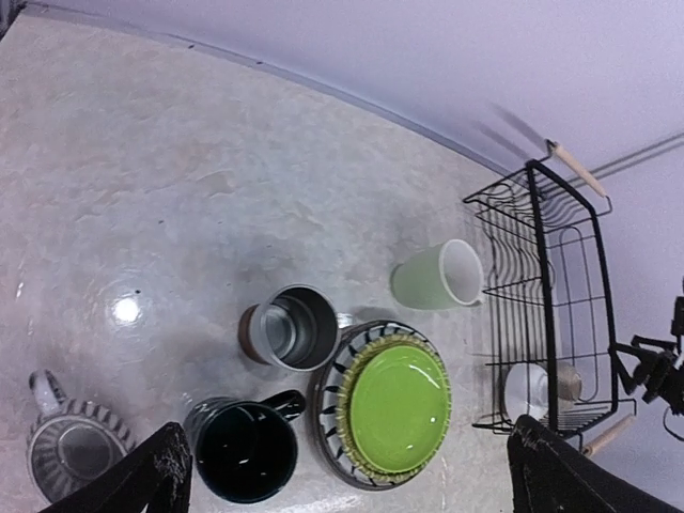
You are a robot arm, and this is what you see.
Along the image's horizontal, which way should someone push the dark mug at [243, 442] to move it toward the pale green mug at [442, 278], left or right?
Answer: Right
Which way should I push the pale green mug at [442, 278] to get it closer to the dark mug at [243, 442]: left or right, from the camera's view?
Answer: Left
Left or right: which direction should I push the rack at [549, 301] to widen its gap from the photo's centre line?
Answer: Right
